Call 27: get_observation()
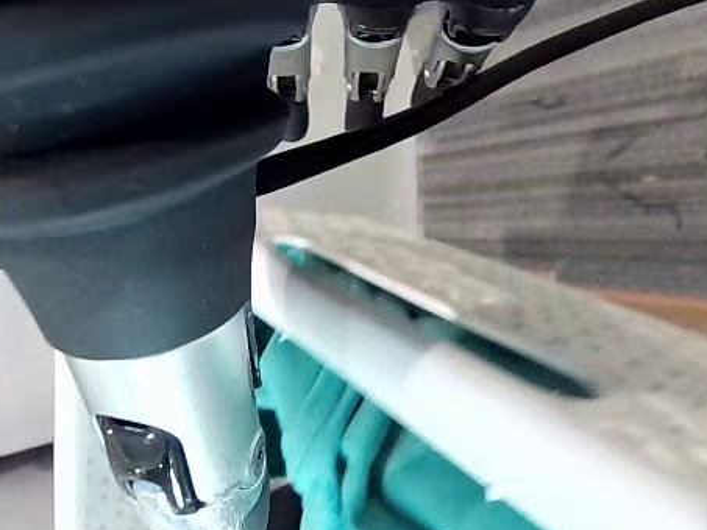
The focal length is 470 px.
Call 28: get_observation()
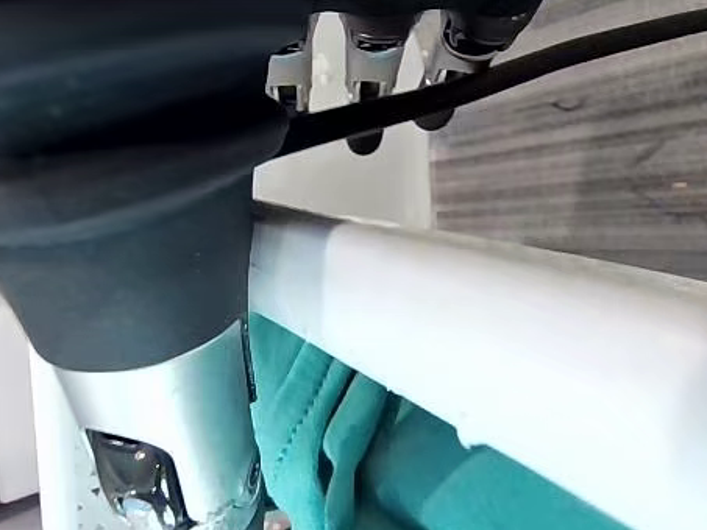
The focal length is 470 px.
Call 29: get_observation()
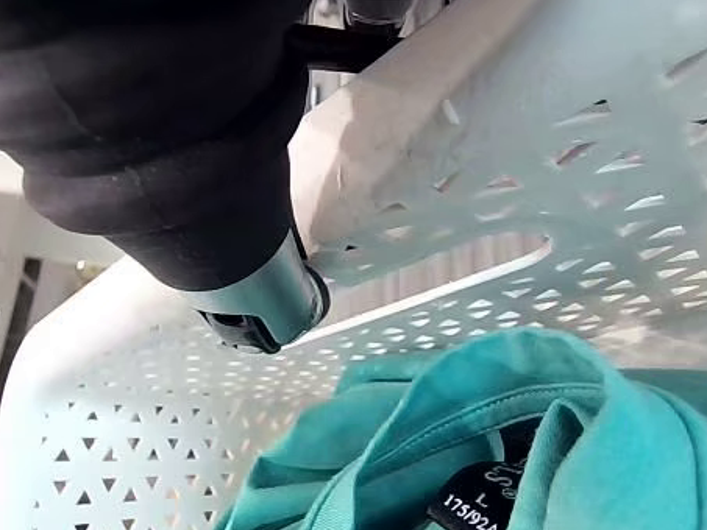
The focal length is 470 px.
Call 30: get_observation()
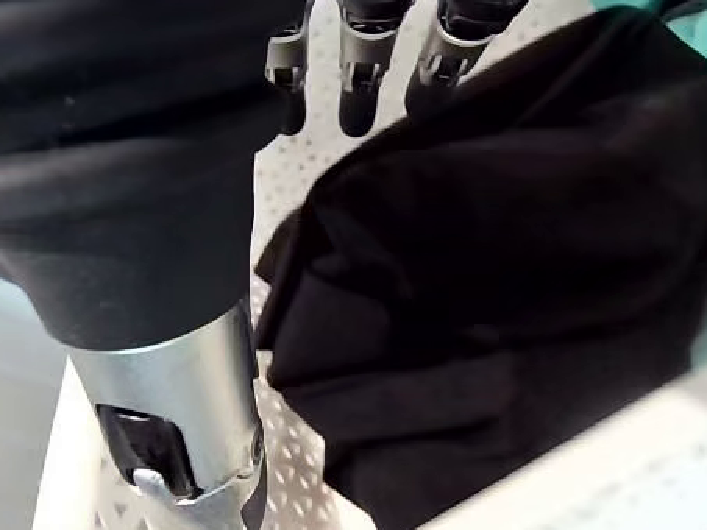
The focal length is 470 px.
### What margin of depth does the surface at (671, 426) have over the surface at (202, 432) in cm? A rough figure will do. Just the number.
8

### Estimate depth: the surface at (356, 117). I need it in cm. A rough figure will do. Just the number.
18

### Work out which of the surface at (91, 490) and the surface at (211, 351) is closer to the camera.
surface at (211, 351)

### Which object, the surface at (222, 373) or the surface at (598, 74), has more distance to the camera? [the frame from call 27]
surface at (598, 74)

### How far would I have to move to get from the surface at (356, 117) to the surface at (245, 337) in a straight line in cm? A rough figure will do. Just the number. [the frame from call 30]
13

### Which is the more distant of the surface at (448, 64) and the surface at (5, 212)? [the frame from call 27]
surface at (448, 64)

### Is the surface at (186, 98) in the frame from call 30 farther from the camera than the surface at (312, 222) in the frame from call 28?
no

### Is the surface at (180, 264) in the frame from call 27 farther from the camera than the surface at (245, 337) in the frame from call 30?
no

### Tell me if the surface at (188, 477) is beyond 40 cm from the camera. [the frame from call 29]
no

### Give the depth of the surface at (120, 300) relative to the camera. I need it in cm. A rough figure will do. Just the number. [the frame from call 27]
5

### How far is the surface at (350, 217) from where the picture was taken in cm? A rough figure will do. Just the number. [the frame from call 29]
9

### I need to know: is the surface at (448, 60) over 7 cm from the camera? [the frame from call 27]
yes

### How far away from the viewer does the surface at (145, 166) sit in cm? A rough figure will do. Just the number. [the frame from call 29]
5

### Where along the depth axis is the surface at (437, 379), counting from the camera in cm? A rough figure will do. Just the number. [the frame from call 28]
7

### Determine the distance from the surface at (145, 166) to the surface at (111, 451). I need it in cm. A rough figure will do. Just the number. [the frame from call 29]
18

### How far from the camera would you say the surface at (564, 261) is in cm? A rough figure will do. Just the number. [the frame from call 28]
7

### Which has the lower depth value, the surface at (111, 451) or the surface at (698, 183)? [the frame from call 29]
surface at (698, 183)

